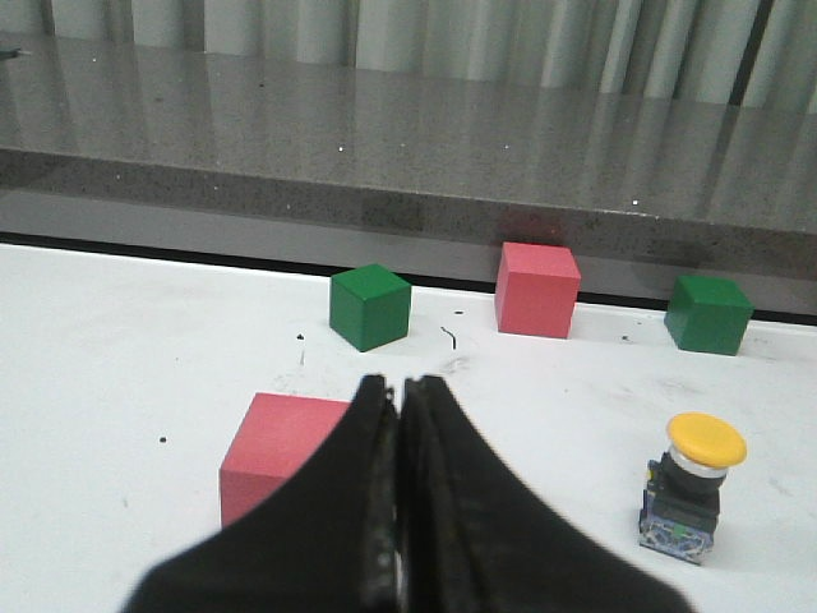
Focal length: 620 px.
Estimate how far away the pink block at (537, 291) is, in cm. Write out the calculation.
True span ≈ 8.0 cm
Opposite edges: (533, 335), (542, 246)
Span in pixels = √((542 - 533)² + (335 - 246)²) = 89 px
Distance = focal length · true span / span in pixels = 620 · 8.0 / 89 = 55.7 cm
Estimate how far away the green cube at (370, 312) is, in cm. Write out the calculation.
True span ≈ 6.9 cm
Opposite edges: (370, 264), (370, 348)
Span in pixels = 348 - 264 = 84 px
Distance = focal length · true span / span in pixels = 620 · 6.9 / 84 = 50.9 cm
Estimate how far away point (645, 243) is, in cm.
57.0
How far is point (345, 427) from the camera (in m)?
0.095
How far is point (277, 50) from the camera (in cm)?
115.1
